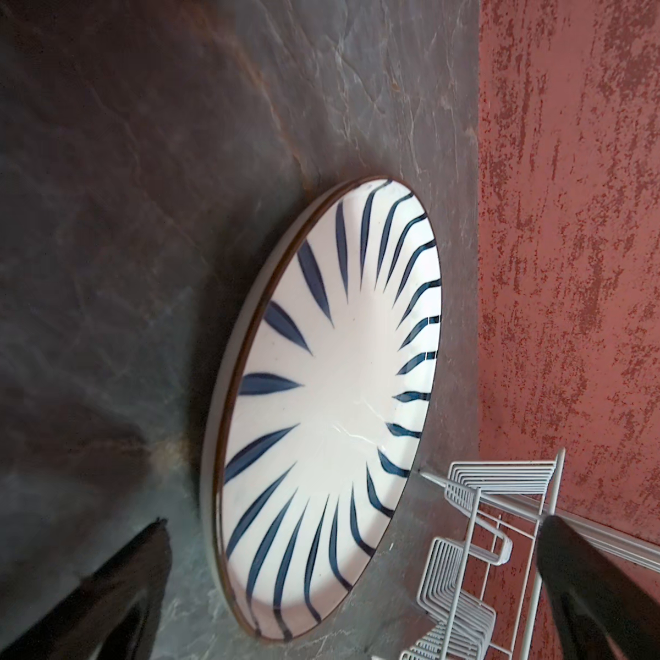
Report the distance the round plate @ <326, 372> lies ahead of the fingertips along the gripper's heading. Around 0.082 m
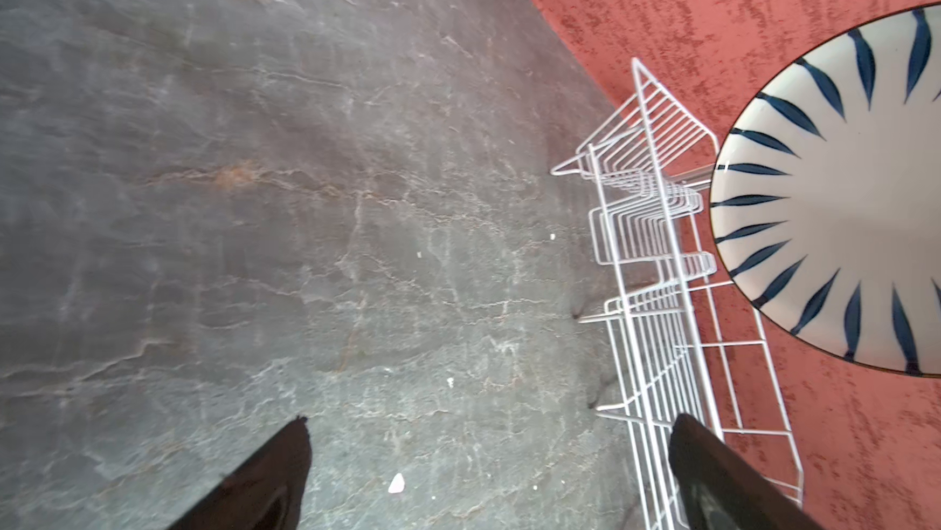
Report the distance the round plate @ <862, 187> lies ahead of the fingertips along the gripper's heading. Around 0.164 m
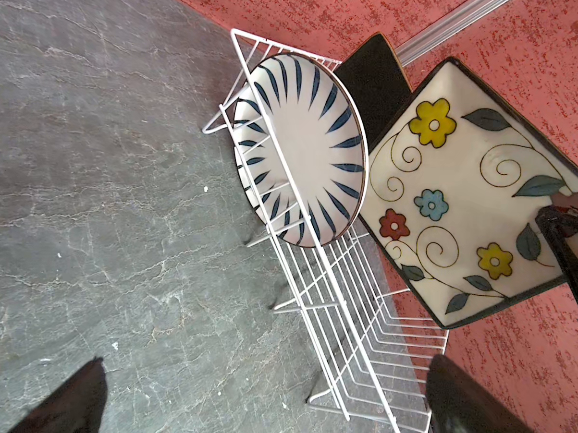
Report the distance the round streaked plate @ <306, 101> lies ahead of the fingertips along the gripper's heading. Around 0.278 m
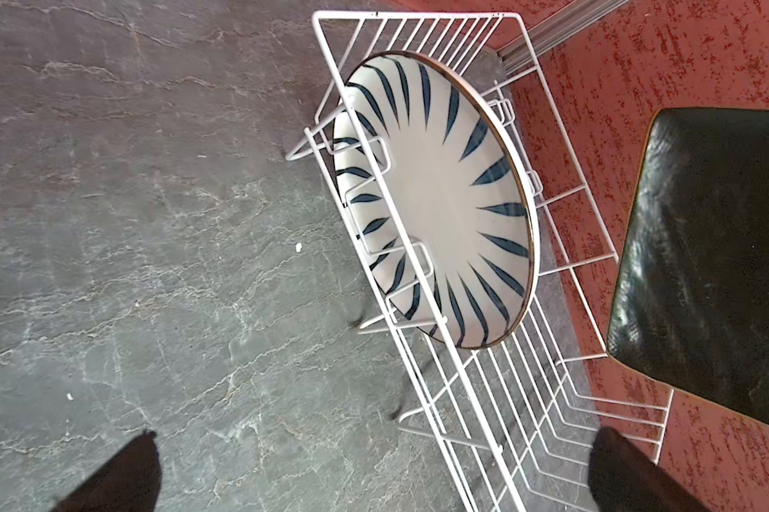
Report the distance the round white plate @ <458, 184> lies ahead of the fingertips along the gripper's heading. Around 0.193 m
